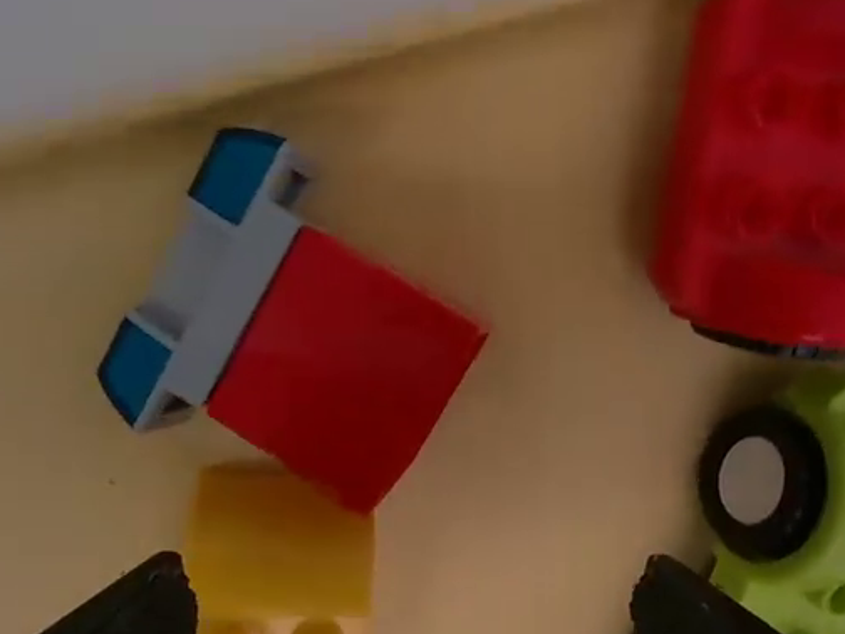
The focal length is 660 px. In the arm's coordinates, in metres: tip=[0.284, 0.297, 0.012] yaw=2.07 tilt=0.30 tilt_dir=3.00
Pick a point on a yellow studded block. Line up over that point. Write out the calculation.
Yellow studded block: at (280, 557)
Where the gripper would land: (385, 513)
Error right in the image ≈ -0.019 m
Error up in the image ≈ -0.004 m
Image right, in the arm's axes = (cos(yaw), sin(yaw)) = (cos(2.07), sin(2.07)) = (-0.479, 0.878)
Image up, in the arm's axes = (-sin(yaw), cos(yaw)) = (-0.878, -0.479)
Move = error right × image right + error up × image up = -0.019 × (-0.479, 0.878) + (-0.004) × (-0.878, -0.479) = (0.013, -0.015) m
New position = tip + move = (0.284, 0.297) + (0.013, -0.015) = (0.297, 0.282) m
Length of the move = √(0.013² + (-0.015)²) = 0.01985 m
Lined up before moving (within 0.02 m)? 0.01985 < 0.02, so yes
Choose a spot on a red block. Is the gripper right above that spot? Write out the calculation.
Red block: at (347, 364)
Where the gripper would land: (385, 513)
Error right in the image ≈ -0.007 m
Error up in the image ≈ 0.032 m
Image right, in the arm's axes = (cos(yaw), sin(yaw)) = (cos(2.07), sin(2.07)) = (-0.479, 0.878)
Image up, in the arm's axes = (-sin(yaw), cos(yaw)) = (-0.878, -0.479)
Move = error right × image right + error up × image up = -0.007 × (-0.479, 0.878) + 0.032 × (-0.878, -0.479) = (-0.025, -0.021) m
New position = tip + move = (0.284, 0.297) + (-0.025, -0.021) = (0.259, 0.276) m
Length of the move = √((-0.025)² + (-0.021)²) = 0.033 m
Lined up (within 0.02 m)? 0.033 ≥ 0.02, so no
